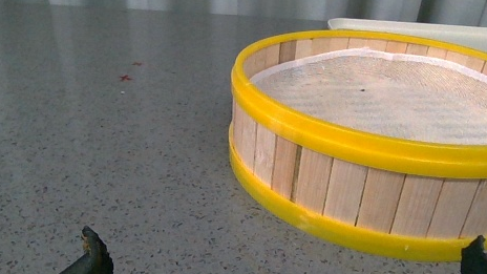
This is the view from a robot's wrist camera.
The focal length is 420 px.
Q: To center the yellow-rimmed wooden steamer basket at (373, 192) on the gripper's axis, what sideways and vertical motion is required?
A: 5.3 cm right, 4.1 cm down
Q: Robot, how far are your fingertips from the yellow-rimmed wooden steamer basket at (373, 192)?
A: 11.5 cm
